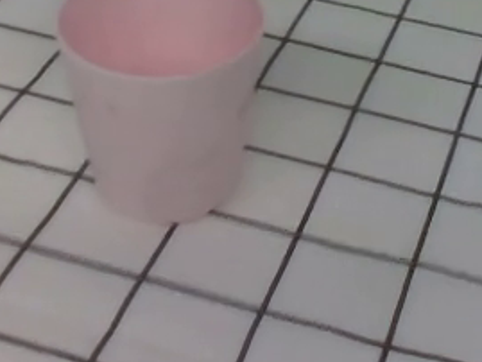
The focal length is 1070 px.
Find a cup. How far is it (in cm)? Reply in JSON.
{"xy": [158, 34], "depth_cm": 44.0}
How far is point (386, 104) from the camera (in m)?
0.495
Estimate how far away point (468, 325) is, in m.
0.401
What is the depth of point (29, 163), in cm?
44.7
